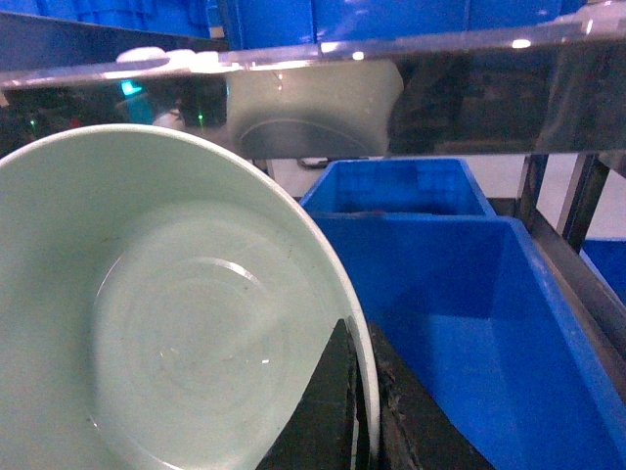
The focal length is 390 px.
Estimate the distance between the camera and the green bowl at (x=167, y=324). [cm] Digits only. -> 12.8
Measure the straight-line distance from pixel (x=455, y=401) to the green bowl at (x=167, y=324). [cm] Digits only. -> 46.0
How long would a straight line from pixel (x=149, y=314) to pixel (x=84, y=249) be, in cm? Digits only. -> 2.9
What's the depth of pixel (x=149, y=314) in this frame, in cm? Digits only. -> 12.9
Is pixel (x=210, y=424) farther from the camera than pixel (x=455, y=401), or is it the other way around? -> pixel (x=455, y=401)
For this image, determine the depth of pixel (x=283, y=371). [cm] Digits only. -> 12.0
